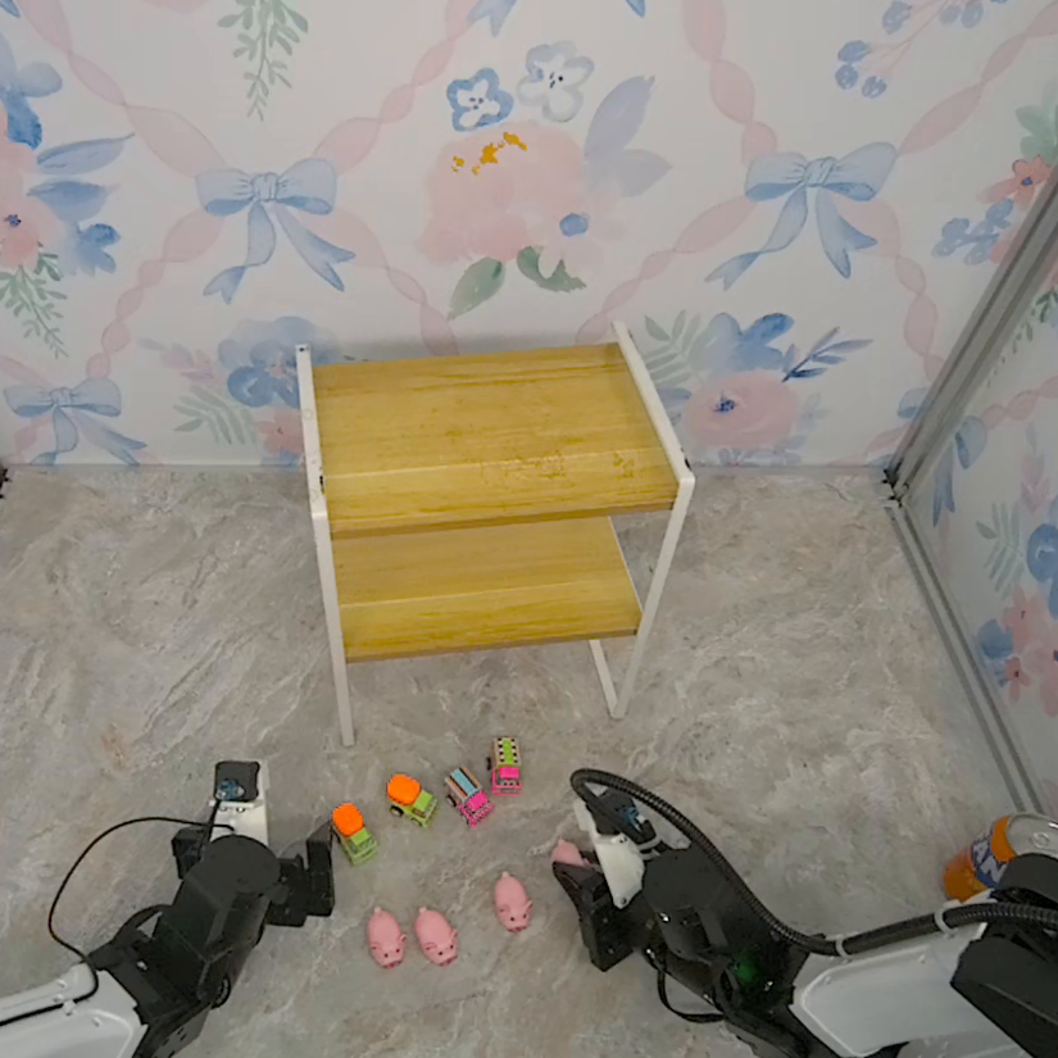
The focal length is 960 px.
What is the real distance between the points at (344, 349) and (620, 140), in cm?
37.1
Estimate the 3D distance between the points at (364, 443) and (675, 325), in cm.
49.9
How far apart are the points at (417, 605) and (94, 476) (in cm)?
54.2
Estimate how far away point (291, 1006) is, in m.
0.832
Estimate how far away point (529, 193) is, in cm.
97.4
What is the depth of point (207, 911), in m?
0.654
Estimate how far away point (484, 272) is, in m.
1.046
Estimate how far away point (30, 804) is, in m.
0.946
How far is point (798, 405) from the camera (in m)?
1.186
